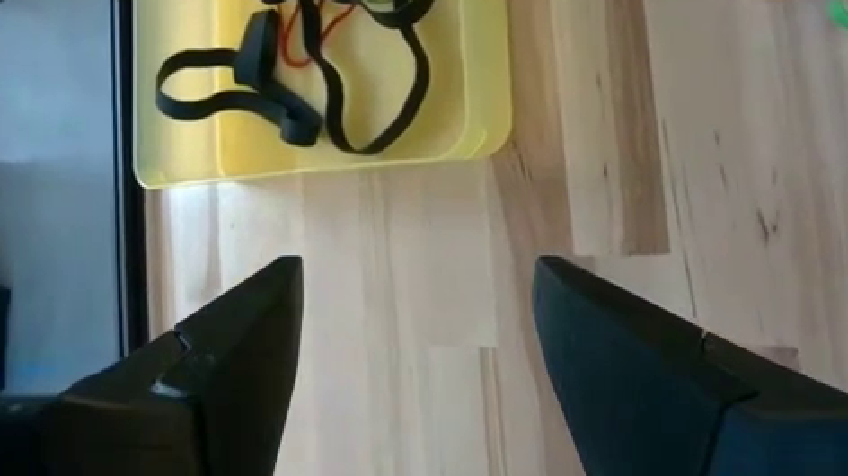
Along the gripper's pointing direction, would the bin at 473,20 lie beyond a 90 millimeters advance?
yes
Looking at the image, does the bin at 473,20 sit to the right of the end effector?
yes
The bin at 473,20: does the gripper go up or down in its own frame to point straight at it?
up
